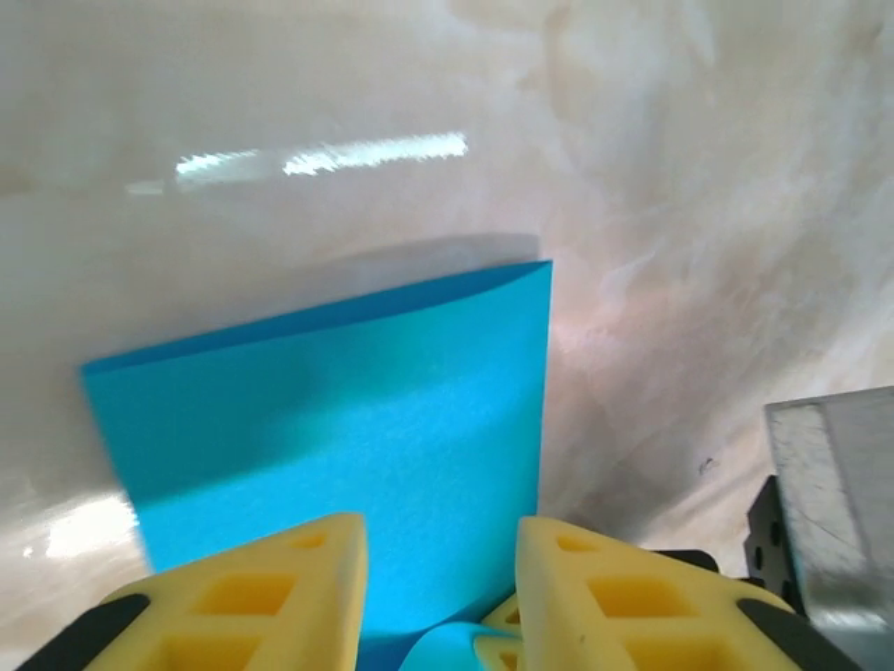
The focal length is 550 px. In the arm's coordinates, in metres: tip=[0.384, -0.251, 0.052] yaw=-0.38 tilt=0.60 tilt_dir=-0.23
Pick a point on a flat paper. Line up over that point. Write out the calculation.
Flat paper: at (365, 406)
Spot straight below the gripper: (360, 456)
Error right in the picture ≈ 0.001 m
Error up in the picture ≈ 0.012 m
Picture right, in the arm's axes = (cos(yaw), sin(yaw)) = (cos(-0.38), sin(-0.38)) = (0.929, -0.371)
Picture up, in the arm's axes = (-sin(yaw), cos(yaw)) = (0.371, 0.929)
Move = error right · picture right + error up · picture up = 0.001 · (0.929, -0.371) + 0.012 · (0.371, 0.929) = (0.005, 0.011) m
New position = tip + move = (0.384, -0.251) + (0.005, 0.011) = (0.389, -0.240) m
Distance to move = √(0.005² + 0.011²) = 0.012 m
Lined up already (within 0.02 m)? 0.012 < 0.02, so yes
